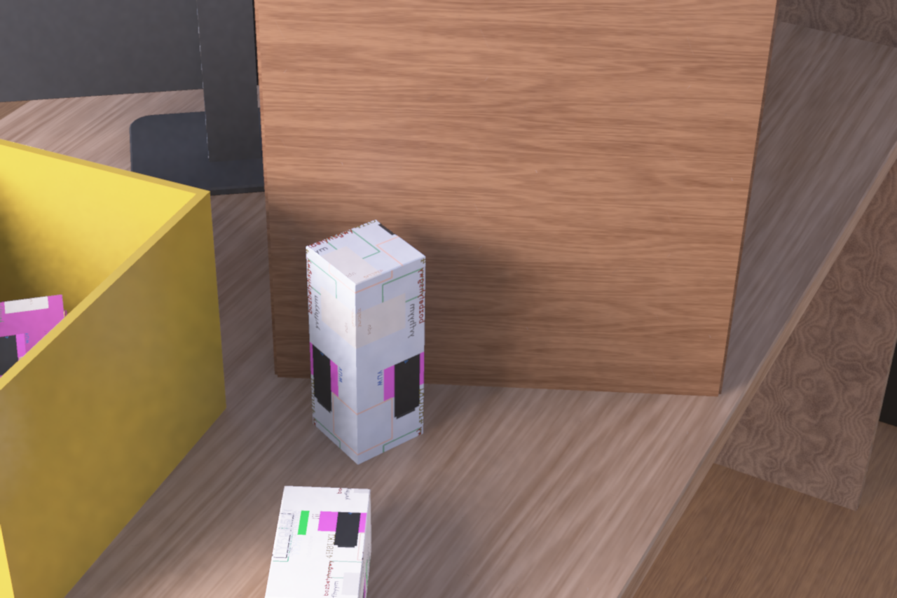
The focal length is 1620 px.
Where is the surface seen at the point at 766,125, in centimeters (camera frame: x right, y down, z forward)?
(36.0, -19.7, 183.6)

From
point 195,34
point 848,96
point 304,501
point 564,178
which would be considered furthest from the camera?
point 848,96

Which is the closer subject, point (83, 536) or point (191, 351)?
point (83, 536)

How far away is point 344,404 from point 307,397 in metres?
0.100

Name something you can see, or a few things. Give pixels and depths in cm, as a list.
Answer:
- box (366, 339): 128.0 cm

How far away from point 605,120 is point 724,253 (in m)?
0.162

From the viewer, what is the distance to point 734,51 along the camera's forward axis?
1.238m

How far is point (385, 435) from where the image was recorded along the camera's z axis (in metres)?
1.351

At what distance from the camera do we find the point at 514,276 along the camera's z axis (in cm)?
136.7

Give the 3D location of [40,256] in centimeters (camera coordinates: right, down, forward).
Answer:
(-34.8, -3.6, 138.4)

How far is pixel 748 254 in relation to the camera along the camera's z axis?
1618 mm

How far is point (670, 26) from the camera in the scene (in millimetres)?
1228

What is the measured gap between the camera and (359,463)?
1347mm

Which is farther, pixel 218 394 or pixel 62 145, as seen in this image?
pixel 62 145

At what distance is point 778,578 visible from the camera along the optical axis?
228.8 centimetres

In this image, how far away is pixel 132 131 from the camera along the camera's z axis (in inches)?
69.96

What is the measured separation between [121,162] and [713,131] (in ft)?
2.387

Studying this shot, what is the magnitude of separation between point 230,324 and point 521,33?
43.5 centimetres
